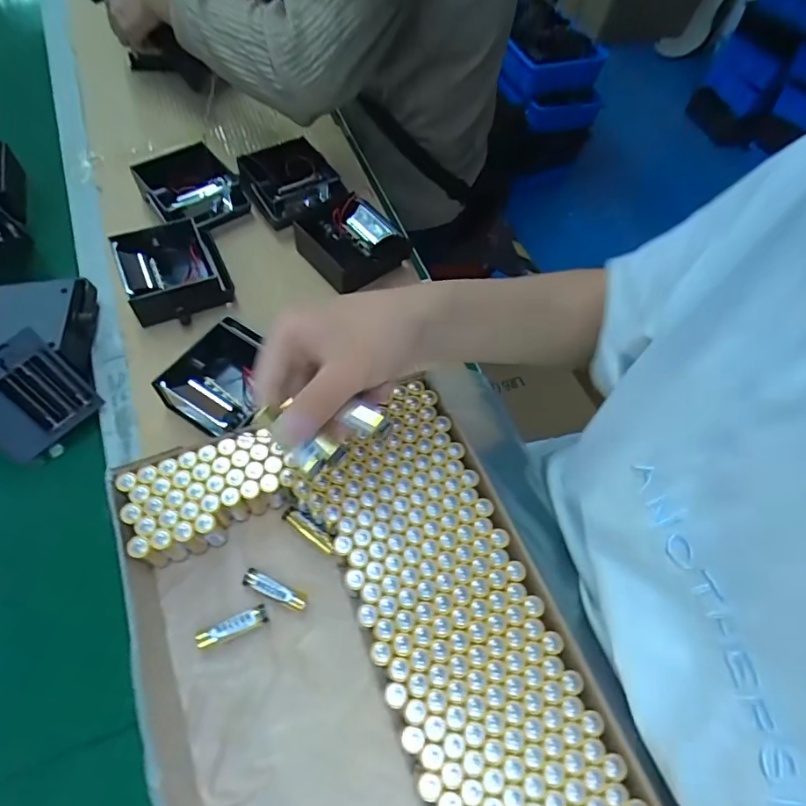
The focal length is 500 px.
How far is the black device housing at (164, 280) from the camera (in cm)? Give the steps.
Edges: (156, 226), (187, 325)
Actual size ~ 10.0 cm
Size in pixels = sqrt((187 - 156)**2 + (325 - 226)**2) = 104 px
Depth = focal length * actual size / size in pixels = 500 * 10.0 / 104 = 48.1 cm
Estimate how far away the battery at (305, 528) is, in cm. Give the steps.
Edges: (285, 510), (333, 552)
Actual size ~ 4.9 cm
Size in pixels = sqrt((333 - 285)**2 + (552 - 510)**2) = 64 px
Depth = focal length * actual size / size in pixels = 500 * 4.9 / 64 = 38.3 cm
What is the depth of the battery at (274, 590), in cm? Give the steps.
Edges: (244, 573), (305, 608)
Actual size ~ 5.1 cm
Size in pixels = sqrt((305 - 244)**2 + (608 - 573)**2) = 70 px
Depth = focal length * actual size / size in pixels = 500 * 5.1 / 70 = 36.4 cm
